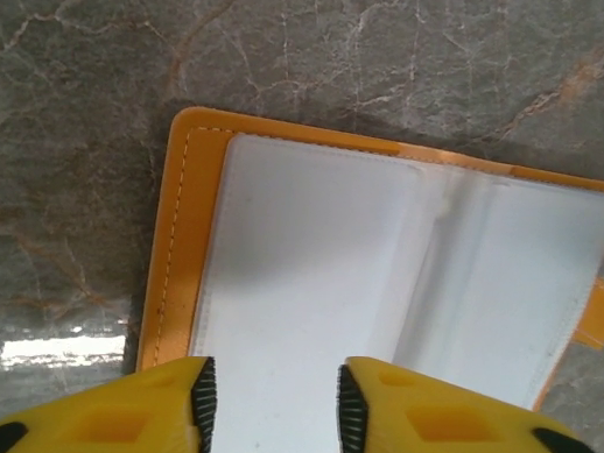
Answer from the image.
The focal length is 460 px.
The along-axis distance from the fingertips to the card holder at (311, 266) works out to 3 centimeters.
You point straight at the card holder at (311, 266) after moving 1 centimeter right and 1 centimeter up.
